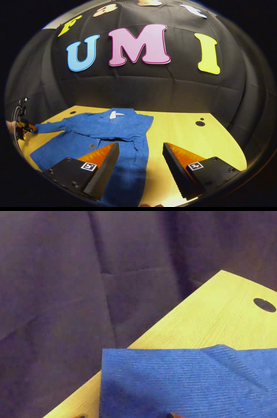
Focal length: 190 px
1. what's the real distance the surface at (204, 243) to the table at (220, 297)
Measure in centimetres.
That's roughly 23.2 centimeters.
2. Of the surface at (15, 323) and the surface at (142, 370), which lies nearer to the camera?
Closer: the surface at (142, 370)
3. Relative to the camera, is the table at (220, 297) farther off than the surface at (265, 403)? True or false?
True
